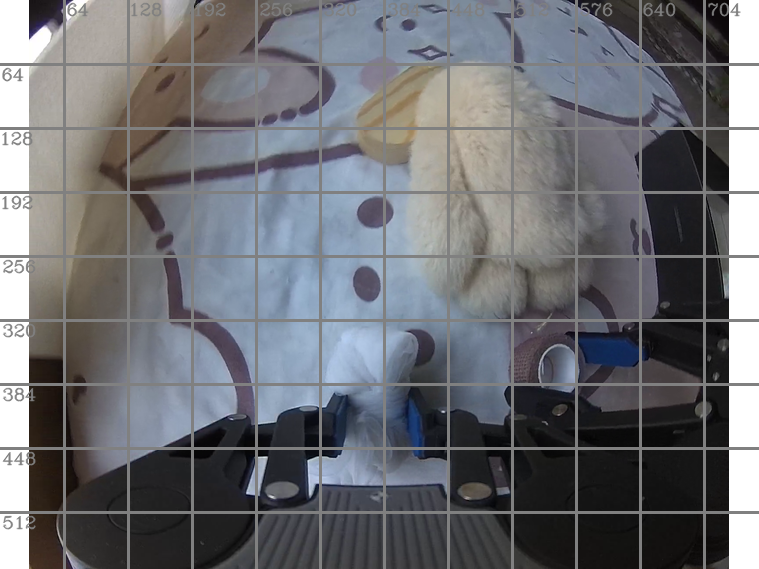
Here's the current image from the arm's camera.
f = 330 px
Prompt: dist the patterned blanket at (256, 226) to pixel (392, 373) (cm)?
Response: 12.7

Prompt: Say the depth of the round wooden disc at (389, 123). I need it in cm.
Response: 17.3

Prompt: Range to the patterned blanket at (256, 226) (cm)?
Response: 18.7

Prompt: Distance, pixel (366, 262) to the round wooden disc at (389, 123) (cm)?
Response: 8.8

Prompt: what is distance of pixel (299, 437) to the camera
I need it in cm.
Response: 8.4

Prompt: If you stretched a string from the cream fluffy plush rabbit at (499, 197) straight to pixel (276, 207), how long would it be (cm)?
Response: 13.1

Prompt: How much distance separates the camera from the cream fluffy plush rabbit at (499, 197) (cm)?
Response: 13.2

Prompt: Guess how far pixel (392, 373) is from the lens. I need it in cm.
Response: 13.0

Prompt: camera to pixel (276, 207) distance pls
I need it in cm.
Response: 18.8

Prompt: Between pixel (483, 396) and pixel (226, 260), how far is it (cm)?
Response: 17.5

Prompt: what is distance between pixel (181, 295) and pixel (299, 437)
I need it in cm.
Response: 15.0

